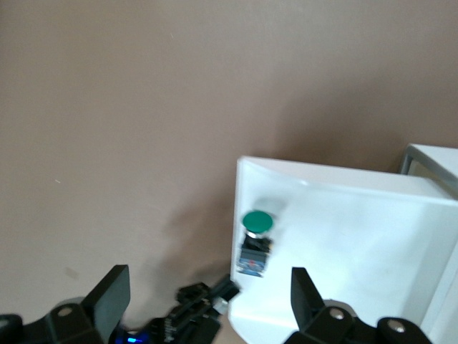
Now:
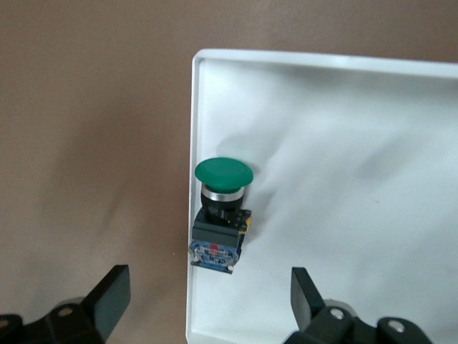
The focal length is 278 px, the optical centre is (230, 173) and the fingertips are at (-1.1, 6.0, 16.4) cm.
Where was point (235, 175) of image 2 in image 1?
[264, 223]
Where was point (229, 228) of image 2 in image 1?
[260, 252]
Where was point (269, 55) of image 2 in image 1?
[280, 162]
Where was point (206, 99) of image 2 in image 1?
[245, 179]
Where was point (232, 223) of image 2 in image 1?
[262, 249]
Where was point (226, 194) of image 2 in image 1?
[259, 234]
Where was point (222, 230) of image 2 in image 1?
[256, 253]
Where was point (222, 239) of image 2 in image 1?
[257, 257]
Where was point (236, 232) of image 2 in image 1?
[264, 254]
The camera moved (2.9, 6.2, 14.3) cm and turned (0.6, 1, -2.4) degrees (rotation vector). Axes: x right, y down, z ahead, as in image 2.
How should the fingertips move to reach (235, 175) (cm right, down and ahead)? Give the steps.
In image 1: (264, 223)
Lens distortion: small
With the camera's turn undone = (264, 223) rotated by (-0.6, -1, 2.4) degrees = (257, 227)
Parallax in y = 227 - 175 = 52 px
Pixels from centre = 227 - 173 = 54 px
Depth = (focal length * move down - pixels from centre * move ahead) / parallax = (278 * 6.2 - 54 * 14.3) / 52 = (1723.6 - 772.2) / 52 = 951.4 / 52 = 18.3 cm
Right of the camera = (x - centre x) * depth / focal length = (235 - 230) * 18.3 / 278 = 0.3 cm
Down from the camera = (y - centre y) * depth / focal length = (175 - 173) * 18.3 / 278 = 0.1 cm
From the fingertips = (right, down, depth) - fingertips = (0.3, 0.1, 18.3) - (-1.1, 6.0, 16.4) = (1.4, -5.9, 1.9) cm
If I closed now, would that point be between the fingertips? no
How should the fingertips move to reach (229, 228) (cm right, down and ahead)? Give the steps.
In image 1: (260, 252)
Lens distortion: small
With the camera's turn undone = (260, 252) rotated by (-0.6, -1, 2.4) degrees = (252, 256)
Parallax in y = 256 - 228 = 28 px
Pixels from centre = 256 - 173 = 83 px
Depth = (focal length * move down - pixels from centre * move ahead) / parallax = (278 * 6.2 - 83 * 14.3) / 28 = (1723.6 - 1186.9) / 28 = 536.7 / 28 = 19.2 cm
Right of the camera = (x - centre x) * depth / focal length = (229 - 230) * 19.2 / 278 = -0.1 cm
Down from the camera = (y - centre y) * depth / focal length = (228 - 173) * 19.2 / 278 = 3.8 cm
From the fingertips = (right, down, depth) - fingertips = (-0.1, 3.8, 19.2) - (-1.1, 6.0, 16.4) = (1.0, -2.2, 2.8) cm
If I closed now, would that point be between the fingertips? no
